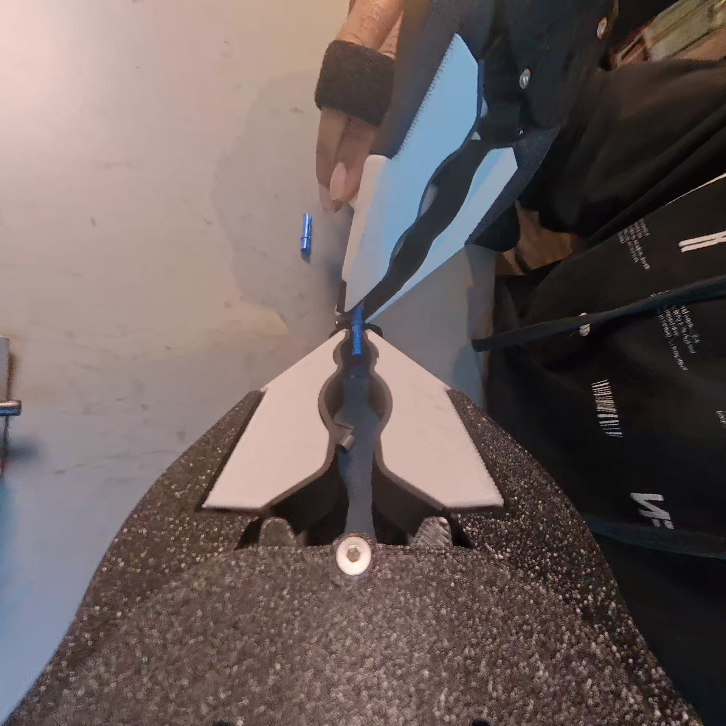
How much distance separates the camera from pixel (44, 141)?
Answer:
10.9cm
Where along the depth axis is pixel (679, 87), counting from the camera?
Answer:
26.7cm
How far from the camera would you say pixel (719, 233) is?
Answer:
21.7cm
